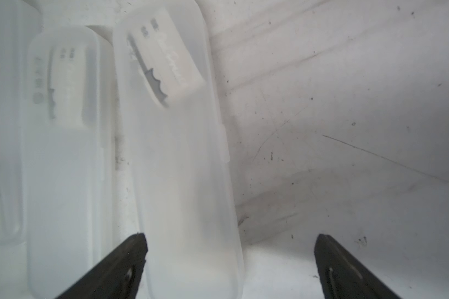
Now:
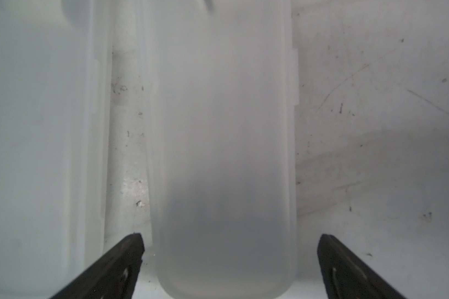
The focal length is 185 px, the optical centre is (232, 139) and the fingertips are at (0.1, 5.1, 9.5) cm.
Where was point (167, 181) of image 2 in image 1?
[149, 224]
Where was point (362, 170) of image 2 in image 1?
[297, 203]
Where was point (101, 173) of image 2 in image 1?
[112, 219]
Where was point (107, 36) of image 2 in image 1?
[111, 127]
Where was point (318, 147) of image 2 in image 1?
[258, 188]
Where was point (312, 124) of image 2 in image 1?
[251, 171]
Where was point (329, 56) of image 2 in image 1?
[257, 119]
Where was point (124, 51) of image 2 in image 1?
[122, 135]
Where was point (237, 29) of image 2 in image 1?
[185, 116]
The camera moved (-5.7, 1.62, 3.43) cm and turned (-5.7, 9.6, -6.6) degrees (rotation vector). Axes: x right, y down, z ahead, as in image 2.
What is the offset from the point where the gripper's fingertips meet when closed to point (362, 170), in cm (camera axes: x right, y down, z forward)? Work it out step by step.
Match in image 1: (297, 203)
Lens distortion: small
Without the rotation = (297, 203) rotated by (5.7, -9.6, 6.6) degrees = (256, 186)
Parallax in x = 256 - 362 = -106 px
Pixels from centre = 256 - 232 = 24 px
Depth = (focal length · move right - pixels from centre · move ahead) / parallax = (185 · (-5.7) - 24 · 3.43) / (-106) = (-1054.5 - 82.32) / (-106) = -1136.82 / (-106) = 10.7 cm
Right of the camera = (x - centre x) · depth / focal length = (362 - 232) · 10.7 / 185 = 7.5 cm
Down from the camera = (y - centre y) · depth / focal length = (170 - 139) · 10.7 / 185 = 1.8 cm
From the fingertips = (right, down, depth) - fingertips = (7.5, 1.8, 10.7) - (0.1, 5.1, 9.5) = (7.4, -3.3, 1.2) cm
Between the fingers? no
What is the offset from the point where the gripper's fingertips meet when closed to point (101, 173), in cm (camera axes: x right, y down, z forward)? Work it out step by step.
Match in image 1: (112, 219)
Lens distortion: small
Without the rotation = (112, 219) rotated by (5.7, -9.6, 6.6) degrees = (59, 190)
Parallax in x = 59 - 101 = -42 px
Pixels from centre = 59 - 232 = -173 px
Depth = (focal length · move right - pixels from centre · move ahead) / parallax = (185 · (-5.7) - (-173) · 3.43) / (-42) = (-1054.5 - (-593.39)) / (-42) = -461.11 / (-42) = 11.0 cm
Right of the camera = (x - centre x) · depth / focal length = (101 - 232) · 11.0 / 185 = -7.8 cm
Down from the camera = (y - centre y) · depth / focal length = (173 - 139) · 11.0 / 185 = 2.0 cm
From the fingertips = (right, down, depth) - fingertips = (-7.8, 2.0, 11.0) - (0.1, 5.1, 9.5) = (-7.9, -3.1, 1.5) cm
Between the fingers? no
